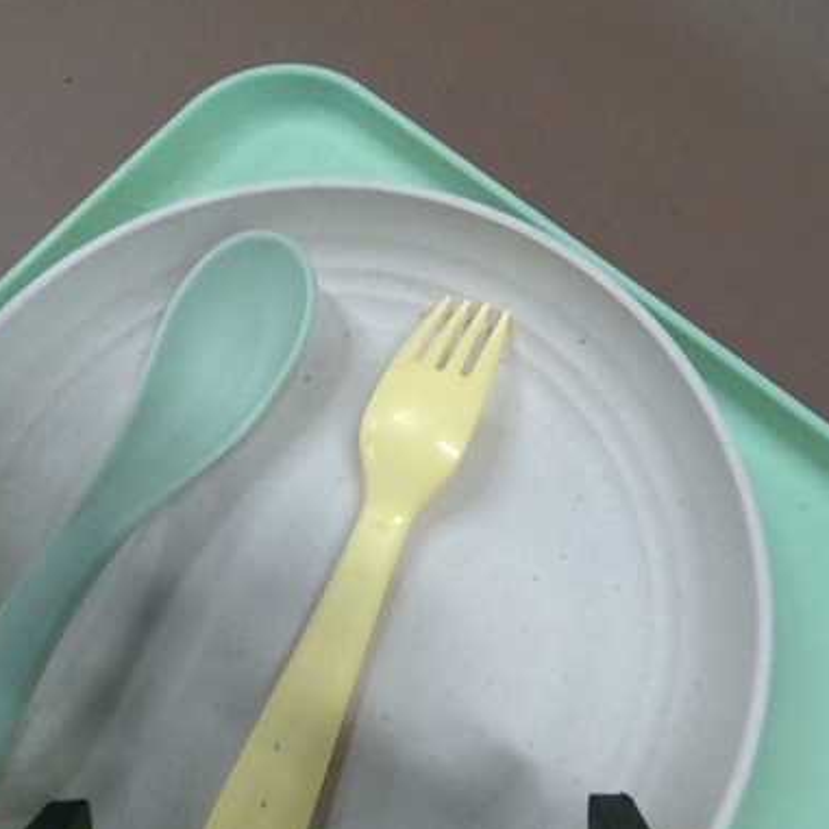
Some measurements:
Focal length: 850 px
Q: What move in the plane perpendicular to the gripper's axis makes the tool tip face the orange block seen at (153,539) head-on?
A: I don't see any orange block in this image.
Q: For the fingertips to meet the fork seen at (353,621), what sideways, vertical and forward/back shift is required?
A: Move 0.1 cm right, 3.2 cm up and 3.1 cm forward.
